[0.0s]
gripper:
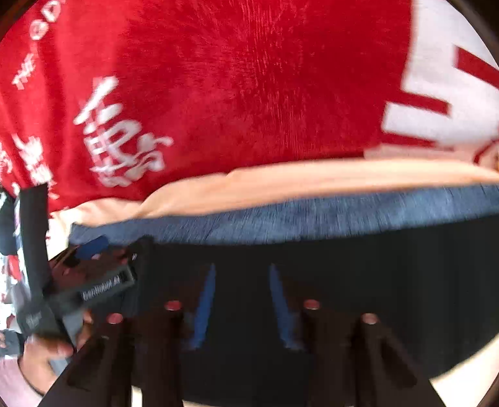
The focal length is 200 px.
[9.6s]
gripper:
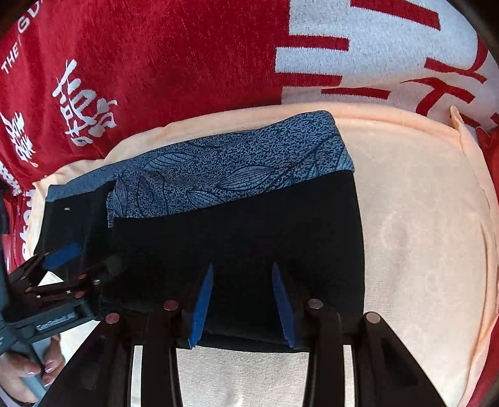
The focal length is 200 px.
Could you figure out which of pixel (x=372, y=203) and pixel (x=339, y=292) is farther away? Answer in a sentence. Comparing pixel (x=372, y=203) with pixel (x=339, y=292), the object at greater depth is pixel (x=372, y=203).
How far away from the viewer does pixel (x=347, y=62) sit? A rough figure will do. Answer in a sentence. The image puts pixel (x=347, y=62) at a depth of 13 centimeters.
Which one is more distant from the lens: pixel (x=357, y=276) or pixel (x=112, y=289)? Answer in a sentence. Of pixel (x=357, y=276) and pixel (x=112, y=289), the one farther from the camera is pixel (x=112, y=289).
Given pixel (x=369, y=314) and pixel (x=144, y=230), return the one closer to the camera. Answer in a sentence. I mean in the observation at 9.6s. Of pixel (x=369, y=314) and pixel (x=144, y=230), the shallower in depth is pixel (x=369, y=314).
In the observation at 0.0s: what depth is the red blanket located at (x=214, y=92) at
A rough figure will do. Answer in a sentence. The depth of the red blanket located at (x=214, y=92) is 13 centimeters.
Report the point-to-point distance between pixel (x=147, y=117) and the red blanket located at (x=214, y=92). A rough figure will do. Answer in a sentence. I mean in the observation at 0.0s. The direct distance between pixel (x=147, y=117) and the red blanket located at (x=214, y=92) works out to 7 centimeters.
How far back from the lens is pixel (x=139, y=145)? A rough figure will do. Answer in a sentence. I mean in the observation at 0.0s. The z-distance from the camera to pixel (x=139, y=145) is 18 centimeters.
